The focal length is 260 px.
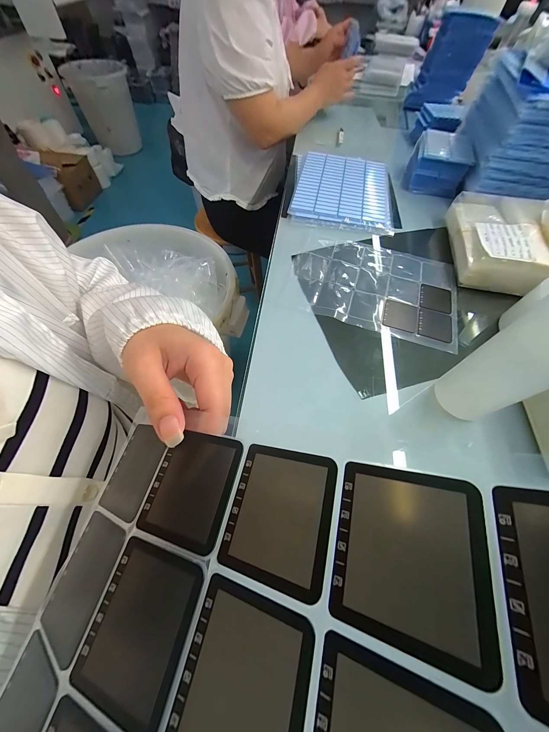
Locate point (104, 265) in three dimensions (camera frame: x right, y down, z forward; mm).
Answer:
(-219, -129, 328)

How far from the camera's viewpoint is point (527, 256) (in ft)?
1.257

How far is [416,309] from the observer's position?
0.405 meters

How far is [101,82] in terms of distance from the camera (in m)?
1.818

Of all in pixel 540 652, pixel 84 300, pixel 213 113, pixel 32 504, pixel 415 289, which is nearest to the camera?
pixel 540 652

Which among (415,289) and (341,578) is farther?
(415,289)

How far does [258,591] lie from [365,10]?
2681mm

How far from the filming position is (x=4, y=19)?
58.13 inches

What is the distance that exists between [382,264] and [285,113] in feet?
1.737

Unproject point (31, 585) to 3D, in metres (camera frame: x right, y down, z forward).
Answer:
(-0.175, 0.158, 0.184)

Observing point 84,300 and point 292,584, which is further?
point 84,300

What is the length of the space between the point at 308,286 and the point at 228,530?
14.94 inches

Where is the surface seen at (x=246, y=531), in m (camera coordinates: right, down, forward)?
(-0.014, 0.079, 0.122)

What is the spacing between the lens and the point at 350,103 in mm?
792

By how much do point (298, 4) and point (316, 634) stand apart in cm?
204.5

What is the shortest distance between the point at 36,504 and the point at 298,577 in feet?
0.684

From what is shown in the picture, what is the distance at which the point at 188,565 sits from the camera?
0.401 ft

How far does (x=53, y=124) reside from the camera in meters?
1.643

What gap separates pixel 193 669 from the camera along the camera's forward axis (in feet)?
0.335

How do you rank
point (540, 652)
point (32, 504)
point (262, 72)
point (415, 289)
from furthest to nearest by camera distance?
1. point (262, 72)
2. point (415, 289)
3. point (32, 504)
4. point (540, 652)

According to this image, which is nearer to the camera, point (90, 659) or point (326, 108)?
point (90, 659)

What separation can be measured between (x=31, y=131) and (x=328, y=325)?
2470 millimetres

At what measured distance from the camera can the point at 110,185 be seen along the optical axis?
6.181 feet
